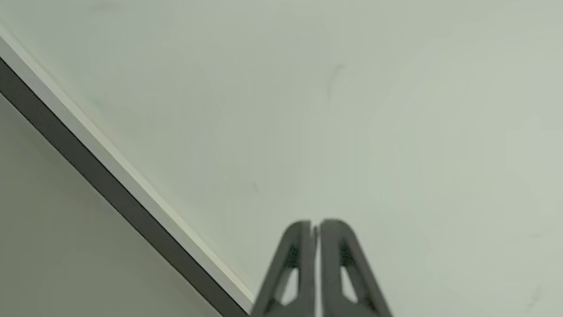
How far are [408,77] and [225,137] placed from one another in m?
0.237

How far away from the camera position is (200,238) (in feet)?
2.461

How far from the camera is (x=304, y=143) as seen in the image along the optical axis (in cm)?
64.3

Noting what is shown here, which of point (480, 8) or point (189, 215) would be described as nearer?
point (480, 8)

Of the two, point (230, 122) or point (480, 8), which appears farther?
point (230, 122)

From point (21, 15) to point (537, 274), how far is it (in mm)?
735

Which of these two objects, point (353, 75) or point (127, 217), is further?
point (127, 217)

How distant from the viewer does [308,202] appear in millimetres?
686

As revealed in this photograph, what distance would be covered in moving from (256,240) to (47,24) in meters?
0.380

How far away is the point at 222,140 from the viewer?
661 mm

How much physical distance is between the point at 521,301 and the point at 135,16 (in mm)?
637

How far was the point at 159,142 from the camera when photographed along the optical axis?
2.228 feet

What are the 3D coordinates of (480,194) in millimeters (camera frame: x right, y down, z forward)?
(252, 45, 638)

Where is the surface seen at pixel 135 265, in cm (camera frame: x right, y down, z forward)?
(-20.5, 15.1, 72.2)

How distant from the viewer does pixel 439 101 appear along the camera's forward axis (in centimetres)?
58.8

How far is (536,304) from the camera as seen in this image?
27.85 inches

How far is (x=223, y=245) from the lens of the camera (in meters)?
0.750

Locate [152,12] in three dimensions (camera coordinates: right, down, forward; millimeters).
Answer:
(-144, -164, 594)

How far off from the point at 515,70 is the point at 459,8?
0.093 m

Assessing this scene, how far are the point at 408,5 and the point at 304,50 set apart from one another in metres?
0.121

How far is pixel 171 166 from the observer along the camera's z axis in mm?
695
